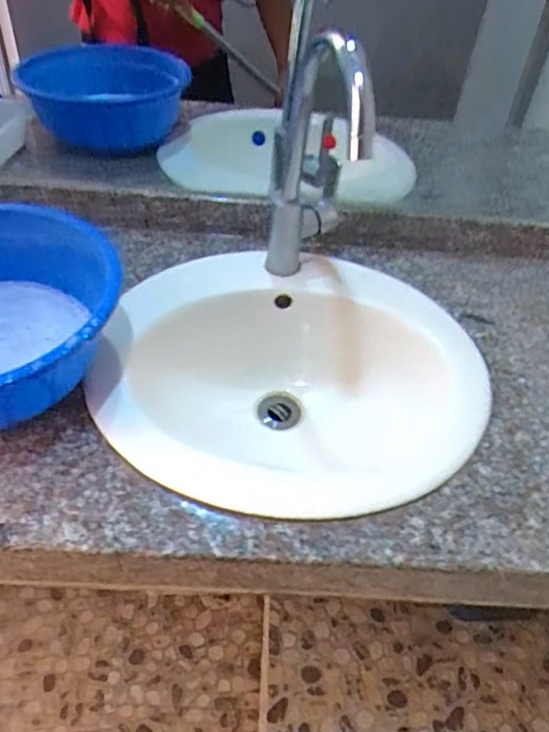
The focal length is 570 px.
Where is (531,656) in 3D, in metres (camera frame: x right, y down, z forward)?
(0.457, 0.518, 1.022)

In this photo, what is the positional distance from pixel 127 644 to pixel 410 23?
140.5 cm

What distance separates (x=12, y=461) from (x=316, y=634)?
677 mm

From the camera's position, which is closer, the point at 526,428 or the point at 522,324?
the point at 526,428

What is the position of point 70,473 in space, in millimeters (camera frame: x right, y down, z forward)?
(-201, 106, 565)

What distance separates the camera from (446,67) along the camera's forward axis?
1.408 meters

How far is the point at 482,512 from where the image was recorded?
1.890 feet

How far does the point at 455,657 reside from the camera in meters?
1.007

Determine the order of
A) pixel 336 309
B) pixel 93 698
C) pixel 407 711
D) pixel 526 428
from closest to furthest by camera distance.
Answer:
1. pixel 526 428
2. pixel 336 309
3. pixel 407 711
4. pixel 93 698

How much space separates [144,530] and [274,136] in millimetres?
636

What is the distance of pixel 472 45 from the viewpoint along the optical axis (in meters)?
1.448

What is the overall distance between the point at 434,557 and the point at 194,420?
359 millimetres

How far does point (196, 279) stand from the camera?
80.8 centimetres

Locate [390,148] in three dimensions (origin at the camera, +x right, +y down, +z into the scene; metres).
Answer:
(0.203, -0.383, 1.008)

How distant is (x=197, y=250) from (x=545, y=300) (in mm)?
515

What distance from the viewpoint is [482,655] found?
1013 mm

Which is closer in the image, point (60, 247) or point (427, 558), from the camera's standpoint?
point (427, 558)

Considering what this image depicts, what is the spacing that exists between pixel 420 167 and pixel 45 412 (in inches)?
32.45

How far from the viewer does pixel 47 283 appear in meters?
0.696

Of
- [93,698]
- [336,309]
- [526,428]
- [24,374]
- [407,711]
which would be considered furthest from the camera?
[93,698]

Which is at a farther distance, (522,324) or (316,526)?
(522,324)

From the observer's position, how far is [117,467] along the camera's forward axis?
0.576 metres

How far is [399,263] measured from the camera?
0.873 metres
